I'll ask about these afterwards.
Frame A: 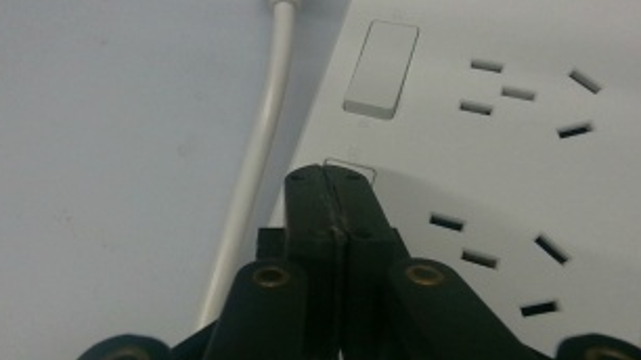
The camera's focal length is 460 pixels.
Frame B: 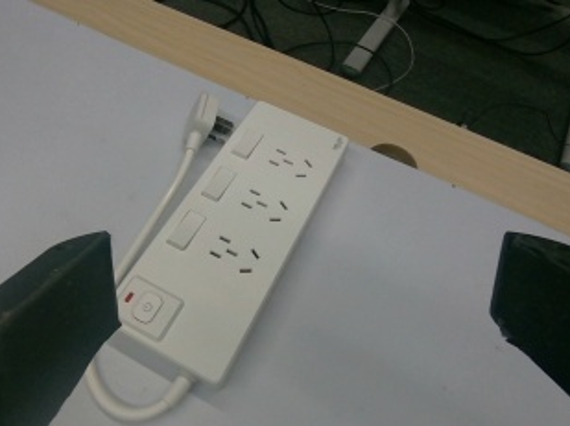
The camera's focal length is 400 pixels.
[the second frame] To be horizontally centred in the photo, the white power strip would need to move right.
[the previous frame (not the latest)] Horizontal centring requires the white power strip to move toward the left.
